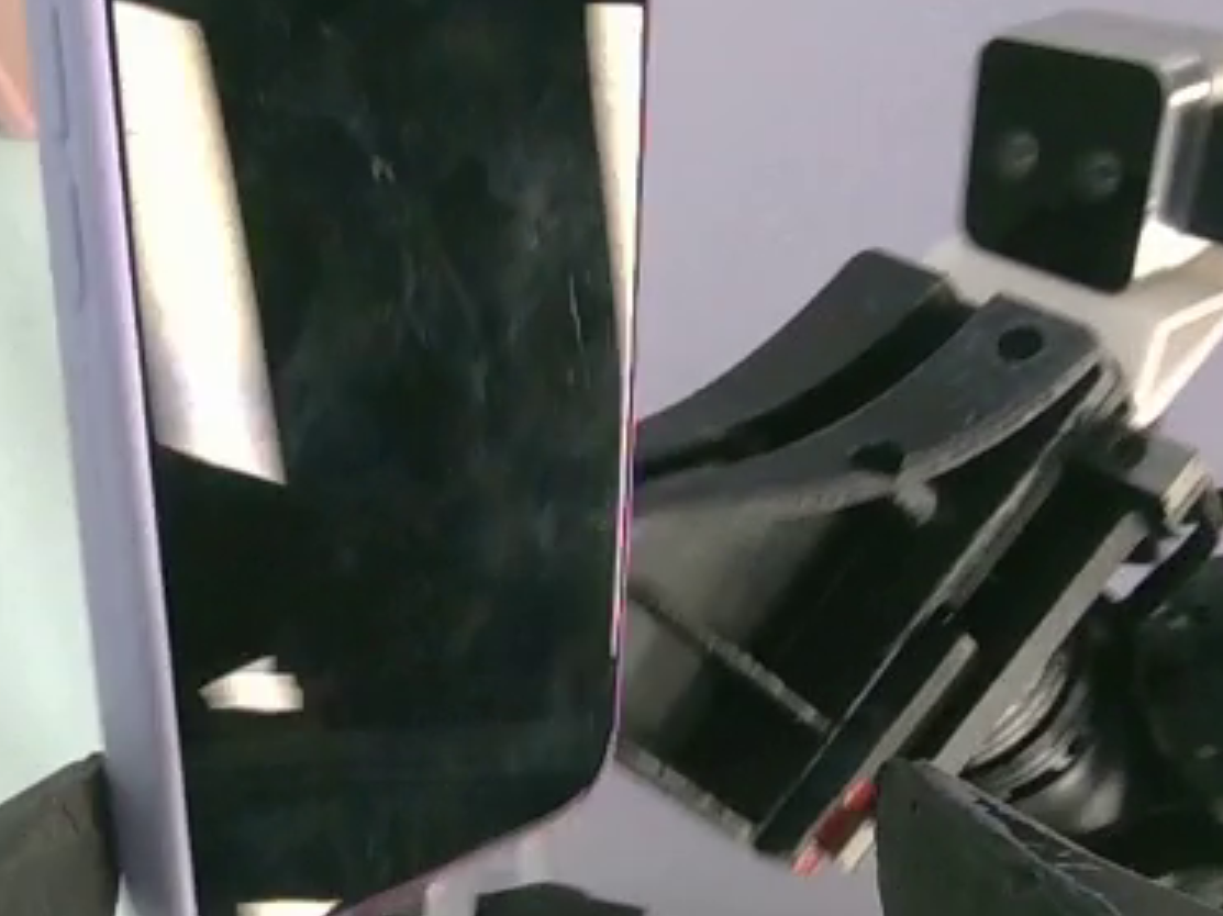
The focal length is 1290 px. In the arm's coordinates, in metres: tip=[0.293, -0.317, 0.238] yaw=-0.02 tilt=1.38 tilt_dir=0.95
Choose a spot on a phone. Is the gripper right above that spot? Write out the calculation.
Phone: at (344, 64)
Where the gripper would land: (360, 787)
Offset right in the picture: about -0.029 m
Offset up in the picture: about 0.073 m
Picture right, in the arm's axes = (cos(yaw), sin(yaw)) = (cos(-0.02), sin(-0.02)) = (1.000, -0.020)
Picture up, in the arm's axes = (-sin(yaw), cos(yaw)) = (0.020, 1.000)
Move = offset right * picture right + offset up * picture up = -0.029 * (1.000, -0.020) + 0.073 * (0.020, 1.000) = (-0.028, 0.074) m
Goal = tip + move = (0.293, -0.317) + (-0.028, 0.074) = (0.265, -0.243) m
Distance to move = sqrt((-0.028)^2 + 0.074^2) = 0.079 m
Lined up (within 0.02 m)? 0.079 >= 0.02, so no
